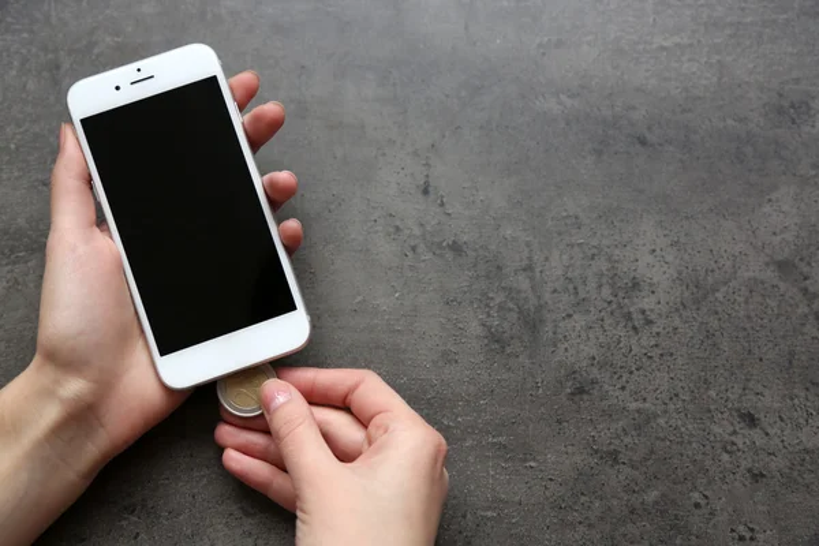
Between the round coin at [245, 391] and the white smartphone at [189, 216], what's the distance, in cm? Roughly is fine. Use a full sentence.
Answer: A string stretched from the round coin at [245, 391] to the white smartphone at [189, 216] would measure 8 cm.
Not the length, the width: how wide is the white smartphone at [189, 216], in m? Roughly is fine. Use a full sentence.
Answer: The width across the white smartphone at [189, 216] works out to 0.06 m.
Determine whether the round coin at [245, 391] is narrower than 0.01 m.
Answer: no
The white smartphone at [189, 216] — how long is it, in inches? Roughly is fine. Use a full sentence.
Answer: The longest measurement of the white smartphone at [189, 216] is around 5 in.
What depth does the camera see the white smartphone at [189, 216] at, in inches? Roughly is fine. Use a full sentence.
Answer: The white smartphone at [189, 216] lies at roughly 17 in from the camera.
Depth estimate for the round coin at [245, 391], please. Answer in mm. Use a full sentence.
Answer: The distance from the camera to the round coin at [245, 391] is 446 mm.
